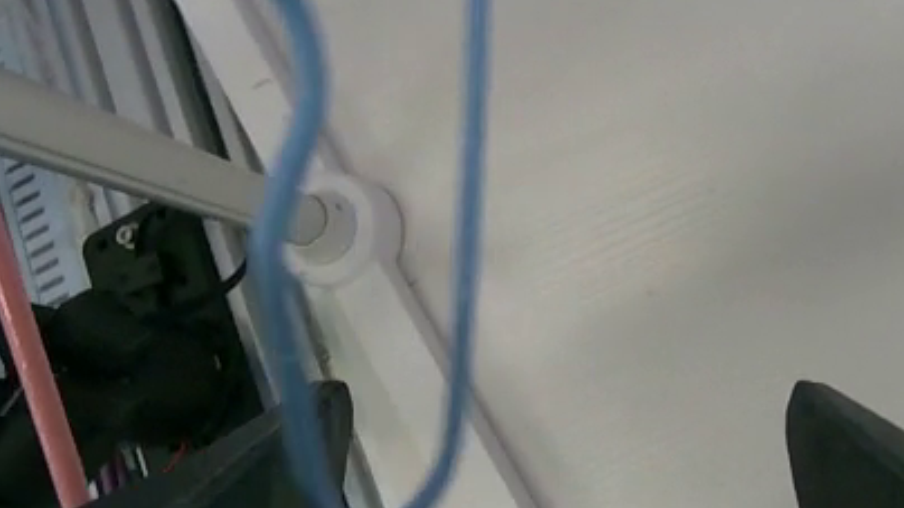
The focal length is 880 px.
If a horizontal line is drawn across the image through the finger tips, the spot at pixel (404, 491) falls below it.
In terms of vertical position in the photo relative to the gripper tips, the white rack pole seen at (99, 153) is further up.
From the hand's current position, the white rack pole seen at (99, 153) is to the left.
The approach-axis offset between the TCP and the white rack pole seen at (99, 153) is 4.9 inches.
